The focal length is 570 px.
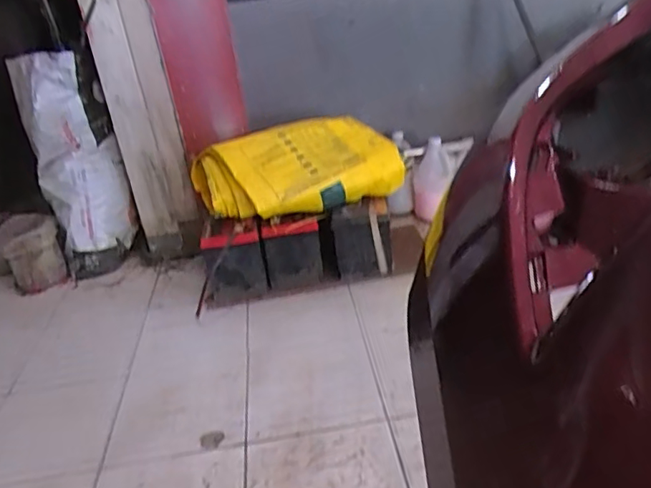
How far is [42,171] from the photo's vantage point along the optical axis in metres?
1.686

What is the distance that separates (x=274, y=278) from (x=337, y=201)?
282mm

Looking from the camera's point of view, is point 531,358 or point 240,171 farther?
point 240,171

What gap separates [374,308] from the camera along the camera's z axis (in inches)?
60.86

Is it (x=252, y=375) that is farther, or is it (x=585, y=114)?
(x=252, y=375)

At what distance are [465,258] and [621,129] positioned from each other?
1.063 feet

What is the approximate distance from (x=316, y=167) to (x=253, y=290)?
37.8 centimetres

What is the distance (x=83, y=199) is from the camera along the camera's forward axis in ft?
5.623

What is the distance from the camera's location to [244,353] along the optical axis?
1403 mm

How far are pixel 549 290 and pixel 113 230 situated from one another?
1.654m

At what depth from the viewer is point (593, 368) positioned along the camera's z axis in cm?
30.7

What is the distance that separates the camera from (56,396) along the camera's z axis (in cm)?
137.2

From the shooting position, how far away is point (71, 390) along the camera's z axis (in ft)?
4.531

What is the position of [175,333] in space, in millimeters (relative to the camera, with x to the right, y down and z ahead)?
(-392, 235, 1491)

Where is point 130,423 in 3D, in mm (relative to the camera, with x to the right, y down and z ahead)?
(-426, 394, 1245)

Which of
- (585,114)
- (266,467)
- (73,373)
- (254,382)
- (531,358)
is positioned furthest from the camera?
(73,373)

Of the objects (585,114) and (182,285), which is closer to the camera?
(585,114)

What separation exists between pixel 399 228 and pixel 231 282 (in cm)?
63.3

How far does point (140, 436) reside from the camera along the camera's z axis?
1191mm

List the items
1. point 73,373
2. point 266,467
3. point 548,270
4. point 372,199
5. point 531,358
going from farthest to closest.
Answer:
point 372,199 > point 73,373 > point 266,467 > point 548,270 > point 531,358

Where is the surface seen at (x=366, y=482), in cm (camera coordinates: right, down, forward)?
(7.5, 43.6, 103.9)

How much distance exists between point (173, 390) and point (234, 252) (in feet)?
1.325

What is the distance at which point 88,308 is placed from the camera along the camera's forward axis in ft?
5.596
